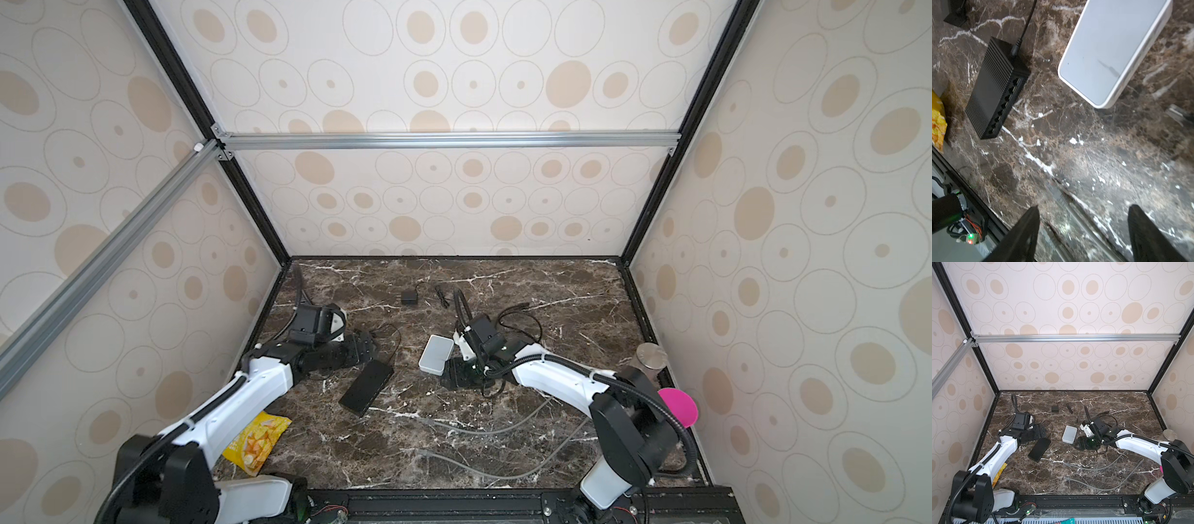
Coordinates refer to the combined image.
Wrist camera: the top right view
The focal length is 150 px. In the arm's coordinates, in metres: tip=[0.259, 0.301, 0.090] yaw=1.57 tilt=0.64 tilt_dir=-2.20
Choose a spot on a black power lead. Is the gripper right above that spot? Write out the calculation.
Black power lead: pixel (1016, 46)
Where the gripper would land: (1120, 171)
Gap right in the image ≈ -0.141 m
Gap up in the image ≈ 0.145 m
Image right, in the arm's axes = (cos(yaw), sin(yaw)) = (cos(1.57), sin(1.57)) = (0.001, 1.000)
Image up, in the arm's axes = (-sin(yaw), cos(yaw)) = (-1.000, 0.001)
Move = gap right × image right + gap up × image up = -0.141 × (0.001, 1.000) + 0.145 × (-1.000, 0.001) = (-0.145, -0.141) m
Target = tip + move = (0.259, 0.301) + (-0.145, -0.141) = (0.114, 0.160) m
Length of the move = √((-0.145)² + (-0.141)²) = 0.202 m
Lined up (within 0.02 m)? 0.202 ≥ 0.02, so no
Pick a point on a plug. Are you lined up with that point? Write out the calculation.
Plug: pixel (1178, 115)
Where the gripper would land: (1120, 171)
Gap right in the image ≈ 0.051 m
Gap up in the image ≈ 0.059 m
Image right, in the arm's axes = (cos(yaw), sin(yaw)) = (cos(1.57), sin(1.57)) = (0.001, 1.000)
Image up, in the arm's axes = (-sin(yaw), cos(yaw)) = (-1.000, 0.001)
Move = gap right × image right + gap up × image up = 0.051 × (0.001, 1.000) + 0.059 × (-1.000, 0.001) = (-0.059, 0.051) m
Target = tip + move = (0.259, 0.301) + (-0.059, 0.051) = (0.200, 0.352) m
Length of the move = √((-0.059)² + 0.051²) = 0.078 m
Lined up (within 0.02 m)? 0.078 ≥ 0.02, so no
